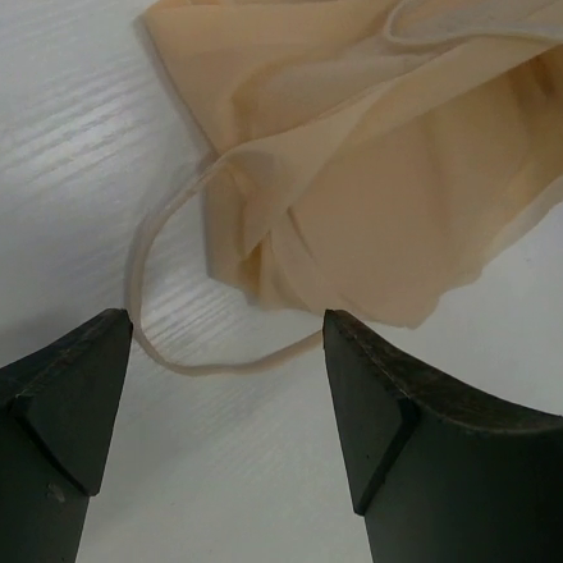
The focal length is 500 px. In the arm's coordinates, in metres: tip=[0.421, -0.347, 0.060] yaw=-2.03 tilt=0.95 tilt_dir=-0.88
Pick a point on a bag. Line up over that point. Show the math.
Bag: at (465, 147)
Spot straight below the gripper: (170, 300)
Error right in the image ≈ 0.155 m
Error up in the image ≈ 0.069 m
Image right, in the arm's axes = (cos(yaw), sin(yaw)) = (cos(-2.03), sin(-2.03)) = (-0.443, -0.896)
Image up, in the arm's axes = (-sin(yaw), cos(yaw)) = (0.896, -0.443)
Move = error right * image right + error up * image up = 0.155 * (-0.443, -0.896) + 0.069 * (0.896, -0.443) = (-0.007, -0.169) m
Goal = tip + move = (0.421, -0.347) + (-0.007, -0.169) = (0.414, -0.516) m
Distance to move = sqrt((-0.007)^2 + (-0.169)^2) = 0.169 m
Already lined up (within 0.02 m)? 0.169 >= 0.02, so no
